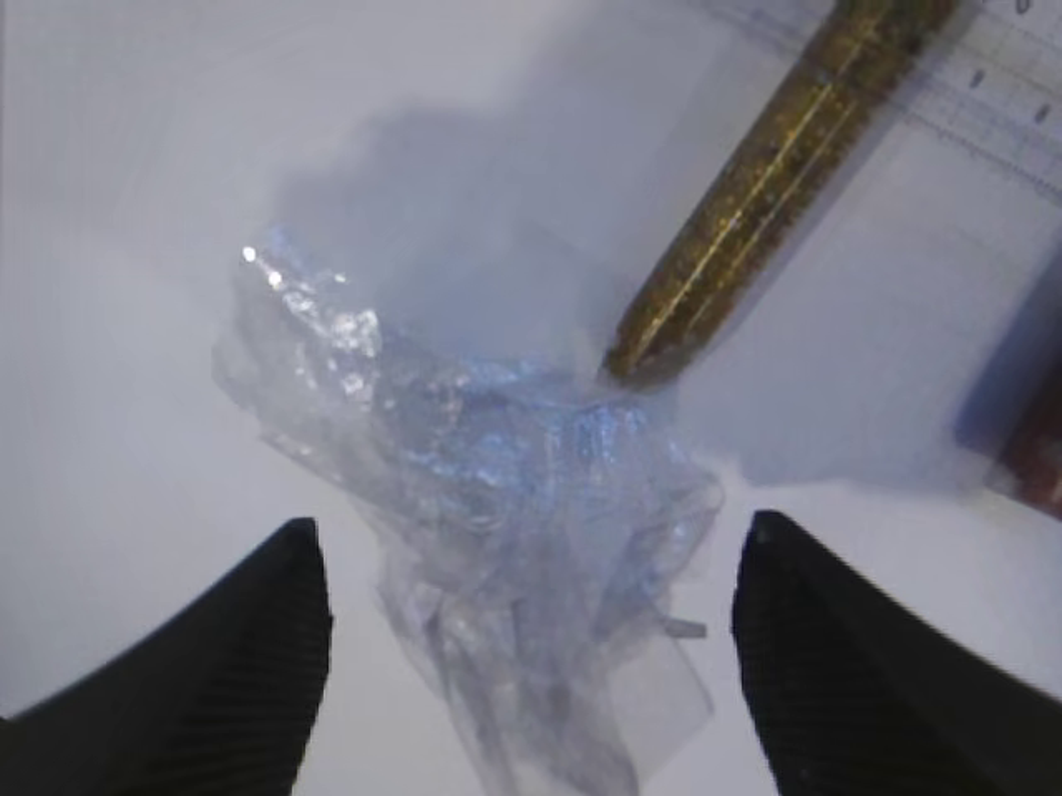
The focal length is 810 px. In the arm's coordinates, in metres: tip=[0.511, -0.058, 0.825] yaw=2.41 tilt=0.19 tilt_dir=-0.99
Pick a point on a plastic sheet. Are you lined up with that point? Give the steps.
Plastic sheet: at (482, 531)
Where the gripper would land: (556, 437)
Gap right in the image ~ -0.014 m
Gap up in the image ~ -0.020 m
Image right, in the arm's axes = (cos(yaw), sin(yaw)) = (cos(2.41), sin(2.41)) = (-0.744, 0.668)
Image up, in the arm's axes = (-sin(yaw), cos(yaw)) = (-0.668, -0.744)
Move = gap right * image right + gap up * image up = -0.014 * (-0.744, 0.668) + (-0.020) * (-0.668, -0.744) = (0.024, 0.006) m
New position = tip + move = (0.511, -0.058) + (0.024, 0.006) = (0.535, -0.052) m
Length of the move = sqrt(0.024**2 + 0.006**2) = 0.025 m
Lined up (within 0.02 m)? 0.025 >= 0.02, so no
